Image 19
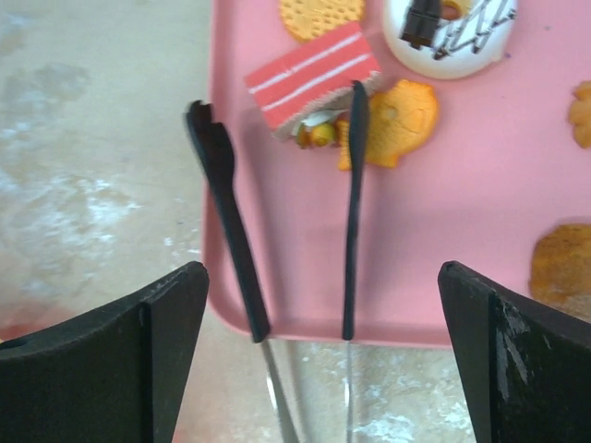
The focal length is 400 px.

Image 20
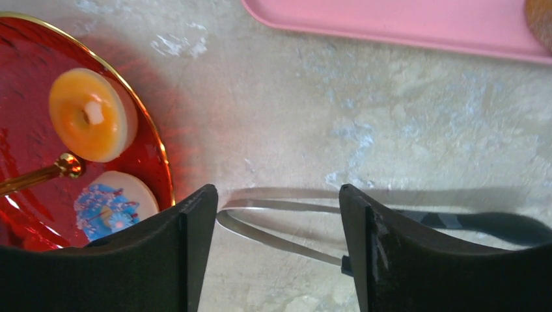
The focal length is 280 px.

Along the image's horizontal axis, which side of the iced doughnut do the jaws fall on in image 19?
Left
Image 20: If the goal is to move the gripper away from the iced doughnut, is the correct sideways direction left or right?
Right
